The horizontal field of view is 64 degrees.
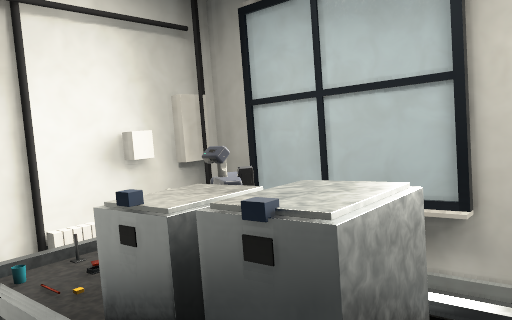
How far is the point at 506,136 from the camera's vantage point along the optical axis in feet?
10.882

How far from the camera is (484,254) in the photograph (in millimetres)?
3512

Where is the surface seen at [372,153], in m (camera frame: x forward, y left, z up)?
(4.020, -1.135, 0.063)

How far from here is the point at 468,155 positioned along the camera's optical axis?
343.7 cm

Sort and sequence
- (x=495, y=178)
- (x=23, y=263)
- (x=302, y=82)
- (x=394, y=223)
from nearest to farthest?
1. (x=394, y=223)
2. (x=23, y=263)
3. (x=495, y=178)
4. (x=302, y=82)

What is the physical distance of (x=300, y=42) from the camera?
4426mm

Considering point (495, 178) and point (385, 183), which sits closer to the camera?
point (385, 183)

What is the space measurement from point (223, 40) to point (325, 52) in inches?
61.25

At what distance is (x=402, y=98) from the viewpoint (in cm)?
377.5

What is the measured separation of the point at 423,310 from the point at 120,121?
3804 millimetres

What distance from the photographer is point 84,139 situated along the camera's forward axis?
411.2 cm

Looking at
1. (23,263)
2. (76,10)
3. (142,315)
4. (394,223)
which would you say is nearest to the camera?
(394,223)

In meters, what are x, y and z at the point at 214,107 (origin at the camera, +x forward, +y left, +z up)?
(5.460, 0.549, 0.695)

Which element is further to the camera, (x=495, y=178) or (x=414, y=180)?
(x=414, y=180)

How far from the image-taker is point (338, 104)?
420.6 centimetres

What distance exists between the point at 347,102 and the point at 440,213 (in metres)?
1.372

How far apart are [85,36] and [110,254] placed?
326.3 centimetres

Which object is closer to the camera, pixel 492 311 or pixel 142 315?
pixel 492 311

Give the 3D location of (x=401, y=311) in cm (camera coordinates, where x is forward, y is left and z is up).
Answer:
(115.0, -40.6, -42.2)

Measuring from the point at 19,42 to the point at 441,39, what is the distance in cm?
363.9

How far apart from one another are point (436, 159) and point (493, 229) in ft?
2.395

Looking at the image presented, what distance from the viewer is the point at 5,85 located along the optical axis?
11.752 feet

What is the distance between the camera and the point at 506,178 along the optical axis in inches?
131.78
